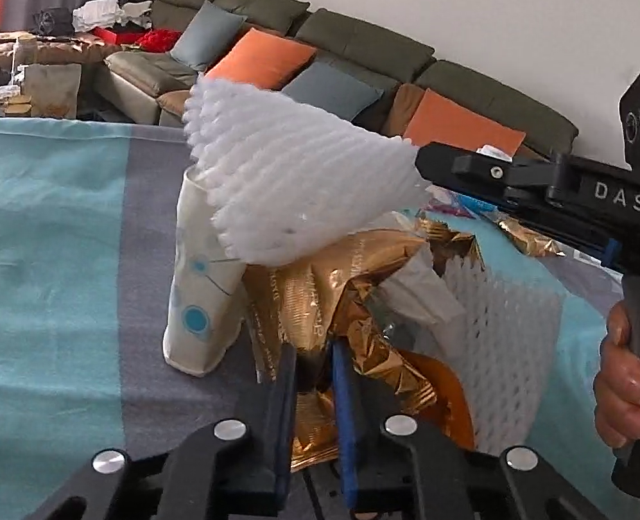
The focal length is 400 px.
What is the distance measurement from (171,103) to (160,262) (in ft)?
5.29

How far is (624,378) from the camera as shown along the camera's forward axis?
129mm

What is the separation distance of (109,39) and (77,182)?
100.47 inches

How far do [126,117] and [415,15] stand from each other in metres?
1.62

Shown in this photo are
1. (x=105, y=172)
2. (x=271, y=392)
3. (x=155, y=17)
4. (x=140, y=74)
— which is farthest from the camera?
(x=155, y=17)

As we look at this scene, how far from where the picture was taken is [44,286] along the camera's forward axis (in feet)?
0.54

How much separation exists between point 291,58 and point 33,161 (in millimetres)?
1769

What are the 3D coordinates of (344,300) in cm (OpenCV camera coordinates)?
(0.8, 1.3, 12.6)

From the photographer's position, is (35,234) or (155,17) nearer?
(35,234)

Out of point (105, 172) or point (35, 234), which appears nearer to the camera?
point (35, 234)

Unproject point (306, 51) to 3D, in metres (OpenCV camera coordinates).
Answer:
(-0.062, -1.028, 1.747)

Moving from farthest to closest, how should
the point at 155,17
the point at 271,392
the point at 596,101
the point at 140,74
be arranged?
1. the point at 155,17
2. the point at 140,74
3. the point at 596,101
4. the point at 271,392

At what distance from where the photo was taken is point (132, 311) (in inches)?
7.07

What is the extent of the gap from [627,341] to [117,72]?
2.33 meters

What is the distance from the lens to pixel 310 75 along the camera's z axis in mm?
1684

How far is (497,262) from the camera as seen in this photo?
407mm

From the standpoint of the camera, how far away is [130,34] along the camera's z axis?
81.51 inches

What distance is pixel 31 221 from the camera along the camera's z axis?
0.634ft

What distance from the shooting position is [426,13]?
1.60m

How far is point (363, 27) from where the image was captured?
5.634 ft

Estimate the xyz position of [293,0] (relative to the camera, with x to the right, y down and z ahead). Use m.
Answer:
(-0.148, -1.498, 1.921)

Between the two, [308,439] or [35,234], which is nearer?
[308,439]

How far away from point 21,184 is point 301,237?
0.719 feet
